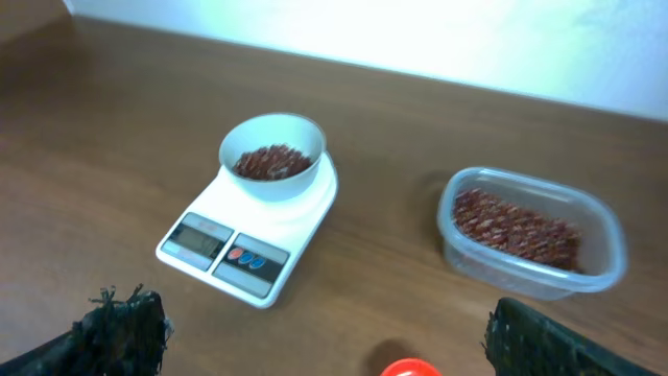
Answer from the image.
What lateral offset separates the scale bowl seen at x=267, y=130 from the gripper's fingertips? left by 8.4 cm
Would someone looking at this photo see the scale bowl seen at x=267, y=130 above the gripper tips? yes
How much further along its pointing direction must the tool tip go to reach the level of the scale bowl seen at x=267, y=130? 35.5 cm
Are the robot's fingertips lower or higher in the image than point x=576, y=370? higher
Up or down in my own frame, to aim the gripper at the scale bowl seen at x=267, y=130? down
